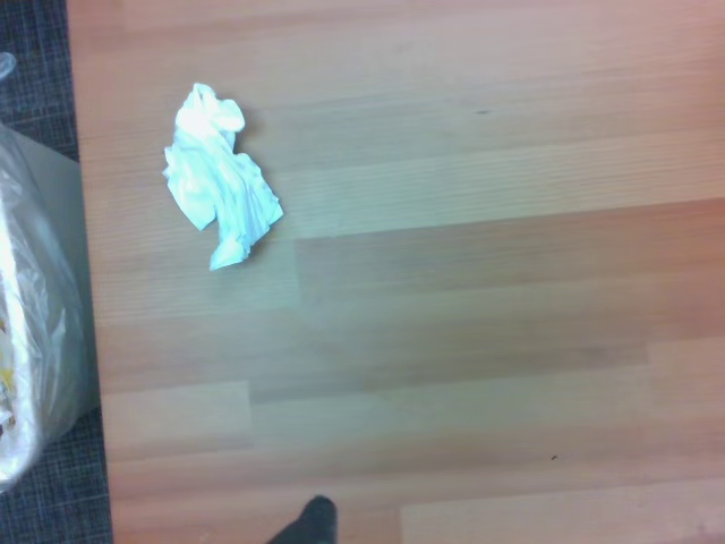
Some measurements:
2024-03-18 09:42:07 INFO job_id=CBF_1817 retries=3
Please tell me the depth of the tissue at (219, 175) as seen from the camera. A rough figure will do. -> about 42 cm
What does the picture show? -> A crumpled white tissue lies on a wooden surface, with a bin lined with a clear plastic bag at the left edge and a dark gripper tip at the bottom.
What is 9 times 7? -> 9 times 7 is 63.
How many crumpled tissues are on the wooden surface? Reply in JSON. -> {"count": 1}
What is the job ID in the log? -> The job ID is CBF_1817.
